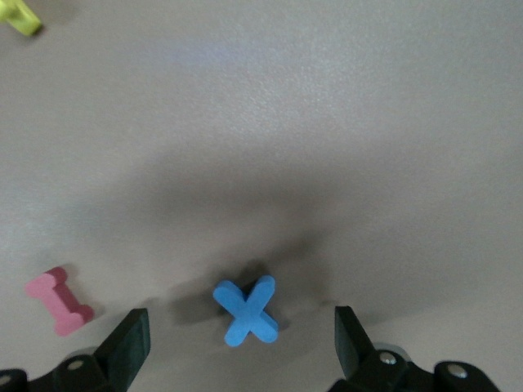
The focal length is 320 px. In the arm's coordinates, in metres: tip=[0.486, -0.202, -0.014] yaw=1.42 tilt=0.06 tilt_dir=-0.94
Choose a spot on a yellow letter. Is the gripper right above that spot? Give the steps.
Yellow letter: pixel (18, 16)
Going straight down, the gripper lands at: (242, 312)
Gap right in the image ≈ -0.084 m
Gap up in the image ≈ 0.137 m
Image right, in the arm's axes = (cos(yaw), sin(yaw)) = (cos(1.42), sin(1.42)) = (0.150, 0.989)
Image up, in the arm's axes = (-sin(yaw), cos(yaw)) = (-0.989, 0.150)
Move = gap right × image right + gap up × image up = -0.084 × (0.150, 0.989) + 0.137 × (-0.989, 0.150) = (-0.148, -0.063) m
Goal = tip + move = (0.486, -0.202) + (-0.148, -0.063) = (0.338, -0.265) m
Length of the move = √((-0.148)² + (-0.063)²) = 0.161 m
Lined up (within 0.02 m)? 0.161 ≥ 0.02, so no
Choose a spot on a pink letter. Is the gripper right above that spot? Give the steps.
Pink letter: pixel (58, 300)
Going straight down, the gripper lands at: (242, 312)
Gap right in the image ≈ -0.086 m
Gap up in the image ≈ 0.013 m
Image right, in the arm's axes = (cos(yaw), sin(yaw)) = (cos(1.42), sin(1.42)) = (0.150, 0.989)
Image up, in the arm's axes = (-sin(yaw), cos(yaw)) = (-0.989, 0.150)
Move = gap right × image right + gap up × image up = -0.086 × (0.150, 0.989) + 0.013 × (-0.989, 0.150) = (-0.026, -0.083) m
Goal = tip + move = (0.486, -0.202) + (-0.026, -0.083) = (0.460, -0.285) m
Length of the move = √((-0.026)² + (-0.083)²) = 0.087 m
Lined up (within 0.02 m)? 0.087 ≥ 0.02, so no
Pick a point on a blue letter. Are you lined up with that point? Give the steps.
Blue letter: pixel (246, 310)
Going straight down, the gripper lands at: (242, 312)
Gap right in the image ≈ 0.004 m
Gap up in the image ≈ 0.009 m
Image right, in the arm's axes = (cos(yaw), sin(yaw)) = (cos(1.42), sin(1.42)) = (0.150, 0.989)
Image up, in the arm's axes = (-sin(yaw), cos(yaw)) = (-0.989, 0.150)
Move = gap right × image right + gap up × image up = 0.004 × (0.150, 0.989) + 0.009 × (-0.989, 0.150) = (-0.008, 0.005) m
Goal = tip + move = (0.486, -0.202) + (-0.008, 0.005) = (0.478, -0.197) m
Length of the move = √((-0.008)² + 0.005²) = 0.009 m
Lined up (within 0.02 m)? 0.009 < 0.02, so yes
